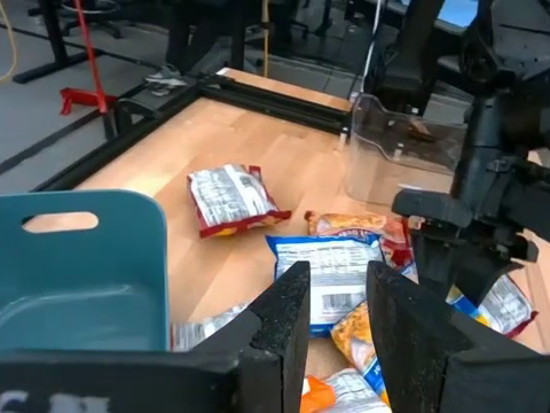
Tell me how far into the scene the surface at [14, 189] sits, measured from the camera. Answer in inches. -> around 71.3in
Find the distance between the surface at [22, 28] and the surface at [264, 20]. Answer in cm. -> around 229.6cm
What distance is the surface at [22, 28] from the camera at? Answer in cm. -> around 329.4cm
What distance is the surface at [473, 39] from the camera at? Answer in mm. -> around 324mm
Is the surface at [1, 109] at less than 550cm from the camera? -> yes
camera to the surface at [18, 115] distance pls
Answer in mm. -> around 2308mm
